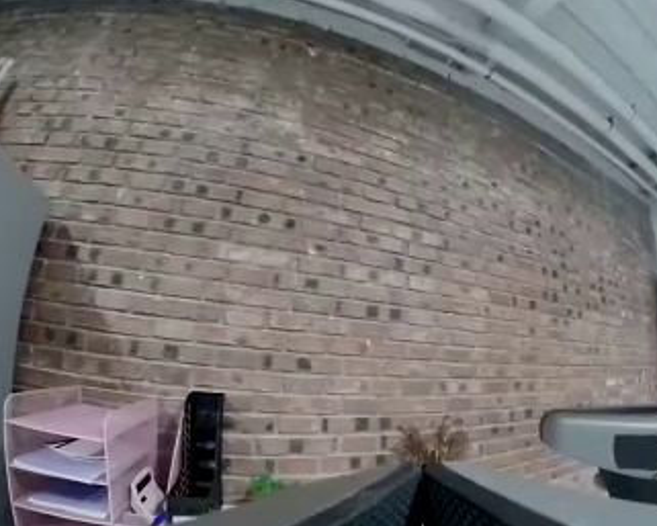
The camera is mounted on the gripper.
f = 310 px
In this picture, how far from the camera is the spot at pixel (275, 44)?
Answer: roughly 1.177 metres
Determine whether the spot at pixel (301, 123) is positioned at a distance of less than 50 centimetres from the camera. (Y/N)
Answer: N
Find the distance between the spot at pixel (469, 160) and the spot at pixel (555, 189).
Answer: roughly 0.603 metres
